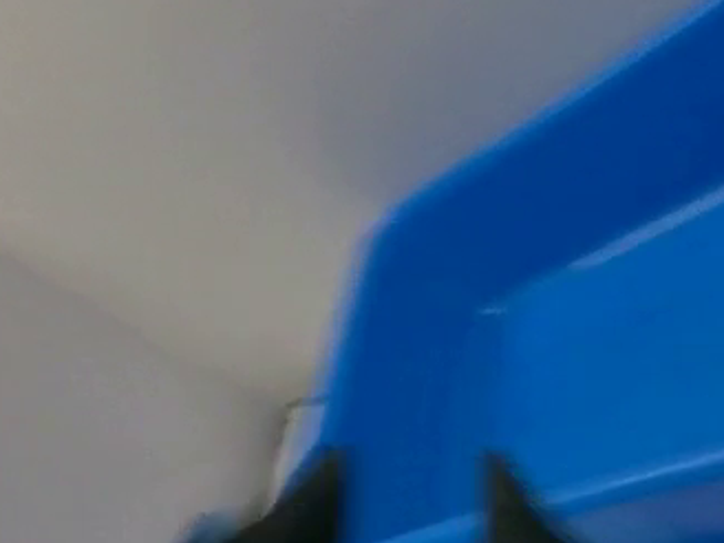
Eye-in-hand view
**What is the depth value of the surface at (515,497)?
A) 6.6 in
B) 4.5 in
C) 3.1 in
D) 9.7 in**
B)

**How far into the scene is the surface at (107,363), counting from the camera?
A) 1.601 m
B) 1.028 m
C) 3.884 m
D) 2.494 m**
B)

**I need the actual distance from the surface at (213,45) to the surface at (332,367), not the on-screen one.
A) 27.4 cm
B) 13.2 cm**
A)

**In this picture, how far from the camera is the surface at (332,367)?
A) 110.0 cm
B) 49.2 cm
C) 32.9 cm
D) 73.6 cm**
D)

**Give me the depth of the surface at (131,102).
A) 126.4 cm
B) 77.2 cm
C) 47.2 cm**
B)

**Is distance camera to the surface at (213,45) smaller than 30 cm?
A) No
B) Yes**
A)

